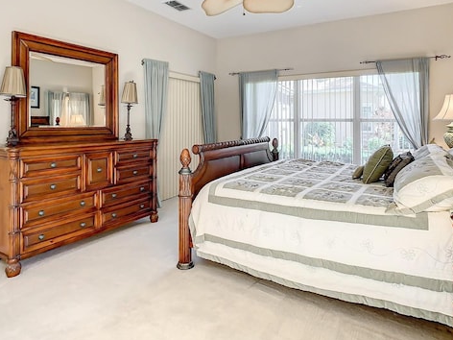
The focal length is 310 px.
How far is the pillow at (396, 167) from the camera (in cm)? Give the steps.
Endpoints: (410, 152), (384, 183)
Actual size ≈ 35.9 cm
Size in pixels = √((410 − 384)² + (183 − 152)²) = 40 px
Depth = focal length × actual size ÷ size in pixels = 310 × 35.9 ÷ 40 = 278.2 cm
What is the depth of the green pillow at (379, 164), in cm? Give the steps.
Endpoints: (390, 146), (364, 183)
Actual size ≈ 39.5 cm
Size in pixels = √((390 − 364)² + (183 − 146)²) = 45 px
Depth = focal length × actual size ÷ size in pixels = 310 × 39.5 ÷ 45 = 272.1 cm
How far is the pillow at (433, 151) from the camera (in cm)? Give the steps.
Endpoints: (411, 153), (447, 151)
Actual size ≈ 33.2 cm
Size in pixels = √((447 − 411)² + (153 − 151)²) = 36 px
Depth = focal length × actual size ÷ size in pixels = 310 × 33.2 ÷ 36 = 285.9 cm
